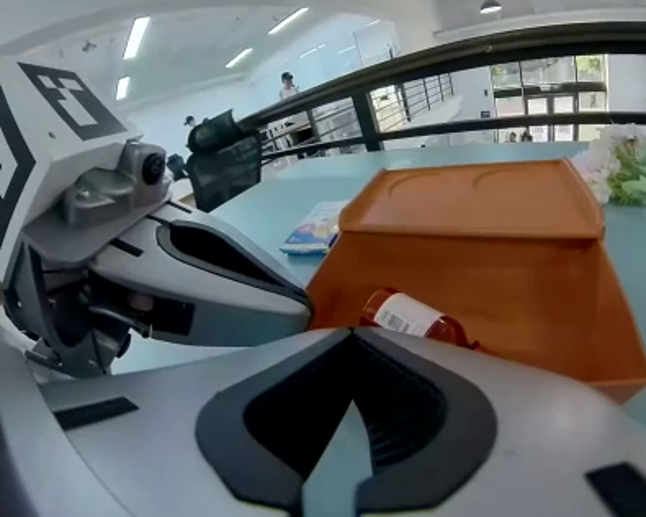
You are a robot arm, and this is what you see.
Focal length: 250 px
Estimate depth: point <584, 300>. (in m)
0.141 m
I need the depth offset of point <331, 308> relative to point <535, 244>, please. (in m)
0.089 m
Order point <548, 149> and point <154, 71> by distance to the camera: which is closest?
point <548, 149>
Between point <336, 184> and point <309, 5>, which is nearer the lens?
point <336, 184>
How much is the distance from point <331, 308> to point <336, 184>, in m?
0.401 m
